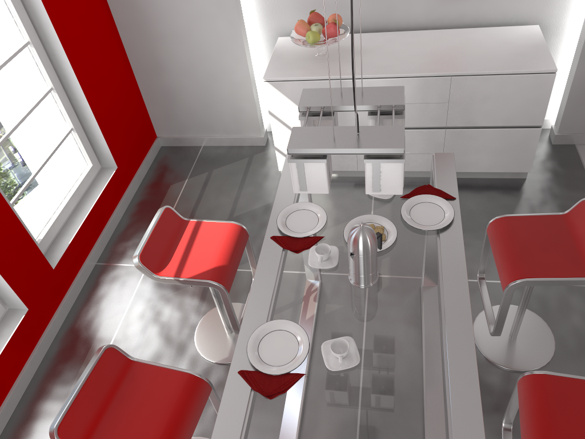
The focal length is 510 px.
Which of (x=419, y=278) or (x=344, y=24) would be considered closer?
(x=419, y=278)

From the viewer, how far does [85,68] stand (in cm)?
340

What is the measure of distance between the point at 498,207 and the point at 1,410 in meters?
3.25

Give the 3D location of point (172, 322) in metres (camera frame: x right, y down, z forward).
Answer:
(-0.73, 0.63, 3.10)

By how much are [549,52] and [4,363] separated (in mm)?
3669

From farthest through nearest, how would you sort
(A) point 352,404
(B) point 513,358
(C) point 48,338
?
(C) point 48,338 > (B) point 513,358 > (A) point 352,404

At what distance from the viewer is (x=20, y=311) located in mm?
2919

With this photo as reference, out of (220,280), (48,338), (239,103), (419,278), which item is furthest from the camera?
(239,103)

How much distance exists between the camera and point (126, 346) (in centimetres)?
302

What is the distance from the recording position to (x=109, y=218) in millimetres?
3736

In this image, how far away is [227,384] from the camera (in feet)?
5.45

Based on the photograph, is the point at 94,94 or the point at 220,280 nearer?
the point at 220,280

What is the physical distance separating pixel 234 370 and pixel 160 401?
0.43 meters

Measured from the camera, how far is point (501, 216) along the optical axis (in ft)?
7.89

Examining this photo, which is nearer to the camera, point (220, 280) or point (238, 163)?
point (220, 280)

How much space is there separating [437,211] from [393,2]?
2065mm

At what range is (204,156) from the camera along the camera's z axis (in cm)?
431

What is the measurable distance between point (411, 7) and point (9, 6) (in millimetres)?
2545

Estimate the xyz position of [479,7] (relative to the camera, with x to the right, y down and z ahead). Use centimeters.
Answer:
(128, -145, 347)

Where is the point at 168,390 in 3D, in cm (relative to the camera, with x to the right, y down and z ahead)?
(-48, 66, 196)

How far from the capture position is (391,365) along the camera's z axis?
1.64 m

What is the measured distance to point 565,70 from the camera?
12.1 ft

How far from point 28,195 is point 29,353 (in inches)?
37.0
